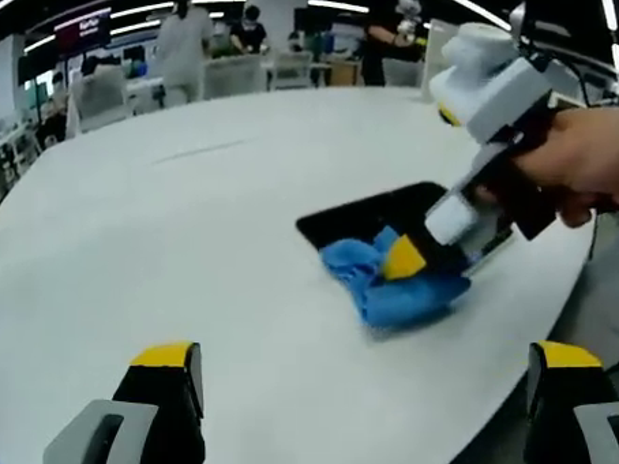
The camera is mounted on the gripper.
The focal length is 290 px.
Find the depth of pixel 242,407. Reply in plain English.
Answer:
Around 15.9 cm.
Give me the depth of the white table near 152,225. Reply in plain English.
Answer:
The depth is 32.4 cm.
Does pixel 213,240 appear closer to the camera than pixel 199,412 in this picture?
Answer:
no
